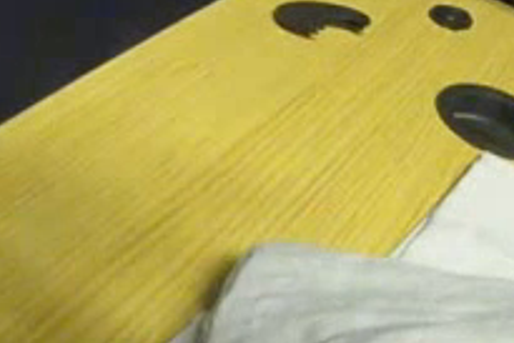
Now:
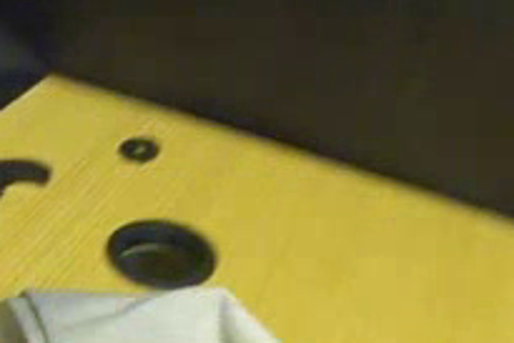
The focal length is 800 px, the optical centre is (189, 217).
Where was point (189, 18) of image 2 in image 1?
out of view
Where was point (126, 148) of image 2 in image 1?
[437, 13]
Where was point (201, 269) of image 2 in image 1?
out of view
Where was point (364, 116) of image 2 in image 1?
out of view
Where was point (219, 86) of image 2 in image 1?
out of view
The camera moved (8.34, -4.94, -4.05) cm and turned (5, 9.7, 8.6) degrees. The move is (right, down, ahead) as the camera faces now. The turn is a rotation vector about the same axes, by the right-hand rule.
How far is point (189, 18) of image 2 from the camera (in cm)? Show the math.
Same point in image 1: out of view, so can't triangulate
Estimated depth ≈ 39.9 cm
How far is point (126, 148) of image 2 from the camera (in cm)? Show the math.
Same point in image 1: (437, 13)
Lens distortion: too large to triangulate
Estimated depth ≈ 45.3 cm
